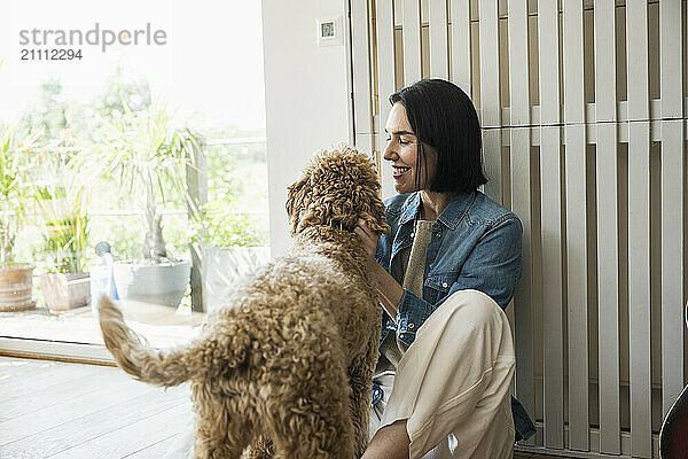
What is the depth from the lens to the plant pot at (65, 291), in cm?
402.0
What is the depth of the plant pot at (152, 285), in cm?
379.1
